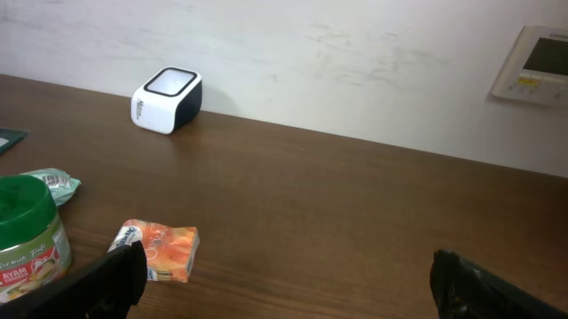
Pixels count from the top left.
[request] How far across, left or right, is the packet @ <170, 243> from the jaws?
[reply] left 4.2 inches
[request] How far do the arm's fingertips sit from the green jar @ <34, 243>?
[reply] 8.8 inches
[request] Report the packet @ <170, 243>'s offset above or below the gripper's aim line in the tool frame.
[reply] down 4.6 inches
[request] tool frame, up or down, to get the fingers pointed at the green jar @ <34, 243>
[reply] down
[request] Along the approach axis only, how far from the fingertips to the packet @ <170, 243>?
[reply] 5.7 inches
